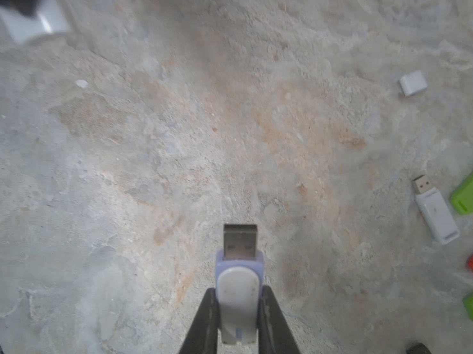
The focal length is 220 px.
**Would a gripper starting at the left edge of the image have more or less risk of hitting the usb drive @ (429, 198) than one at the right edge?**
less

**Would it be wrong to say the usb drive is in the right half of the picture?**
no

